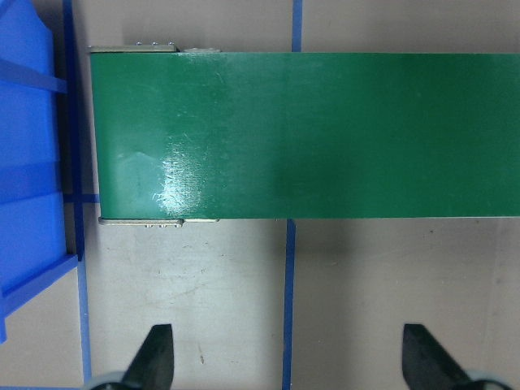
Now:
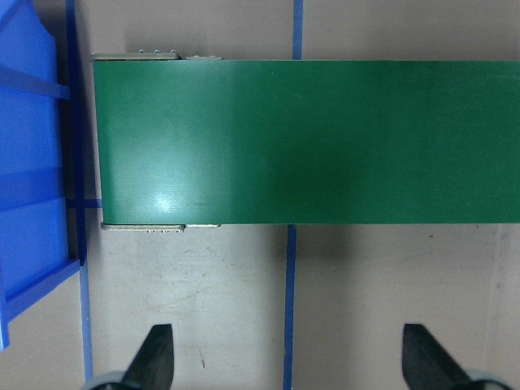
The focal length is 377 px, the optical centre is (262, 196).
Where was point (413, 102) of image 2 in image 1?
[414, 95]
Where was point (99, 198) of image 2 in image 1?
[97, 193]
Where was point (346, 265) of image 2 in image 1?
[346, 260]
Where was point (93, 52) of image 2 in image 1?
[90, 44]
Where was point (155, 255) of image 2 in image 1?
[154, 250]
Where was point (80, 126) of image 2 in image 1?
[77, 120]
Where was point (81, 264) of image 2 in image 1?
[79, 259]
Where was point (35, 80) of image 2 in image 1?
[31, 72]
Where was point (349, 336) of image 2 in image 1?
[349, 332]
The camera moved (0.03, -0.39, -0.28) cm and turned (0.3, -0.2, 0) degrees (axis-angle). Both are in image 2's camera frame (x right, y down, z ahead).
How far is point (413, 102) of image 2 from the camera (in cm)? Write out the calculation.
Match in image 1: (414, 95)
Lens distortion: small
Without the rotation = (414, 95) rotated by (-0.3, 0.2, 0) degrees = (415, 97)
Parallax in y = 97 - 102 = -5 px, too small to triangulate
Depth ~ 34.5 cm
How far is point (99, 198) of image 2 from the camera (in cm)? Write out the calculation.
Match in image 1: (97, 193)
Lens distortion: small
Without the rotation = (97, 193) rotated by (-0.3, 0.2, 0) degrees = (99, 195)
Parallax in y = 195 - 198 = -3 px, too small to triangulate
Depth ~ 42.4 cm
